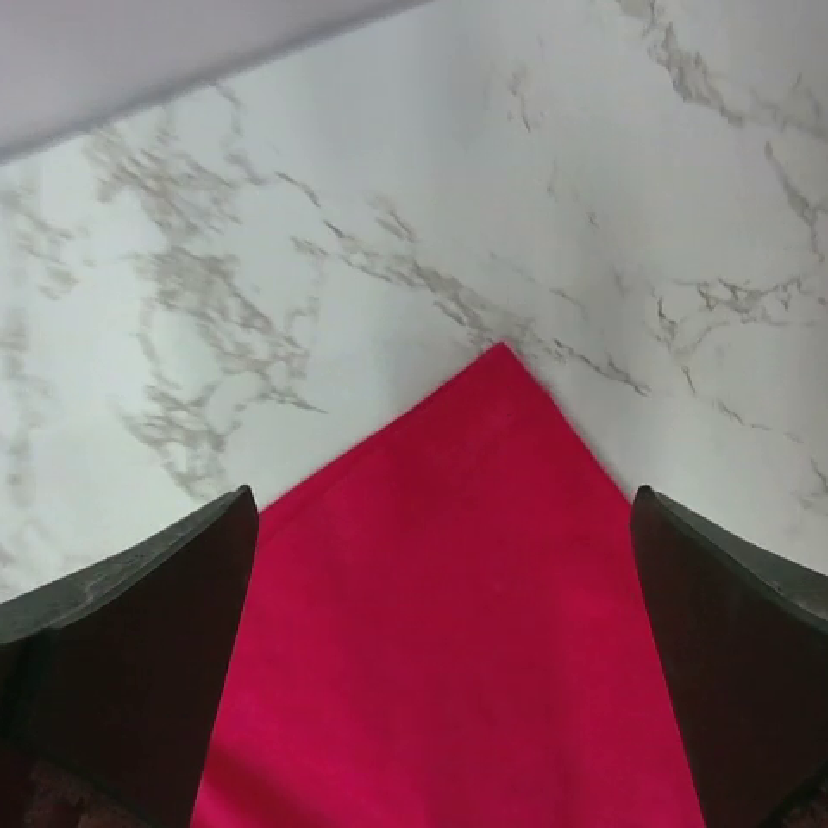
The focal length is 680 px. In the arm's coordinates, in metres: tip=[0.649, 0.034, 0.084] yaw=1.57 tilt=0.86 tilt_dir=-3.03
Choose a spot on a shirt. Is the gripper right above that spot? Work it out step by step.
Shirt: pixel (452, 621)
Going straight down, the gripper lands at: (467, 479)
Offset right in the image: about -0.005 m
Offset up in the image: about -0.045 m
Image right, in the arm's axes = (cos(yaw), sin(yaw)) = (cos(1.57), sin(1.57)) = (0.001, 1.000)
Image up, in the arm's axes = (-sin(yaw), cos(yaw)) = (-1.000, 0.001)
Move = offset right * image right + offset up * image up = -0.005 * (0.001, 1.000) + (-0.045) * (-1.000, 0.001) = (0.045, -0.005) m
New position = tip + move = (0.649, 0.034) + (0.045, -0.005) = (0.694, 0.029) m
Length of the move = sqrt(0.045^2 + (-0.005)^2) = 0.045 m
Lined up (within 0.02 m)? 0.045 >= 0.02, so no
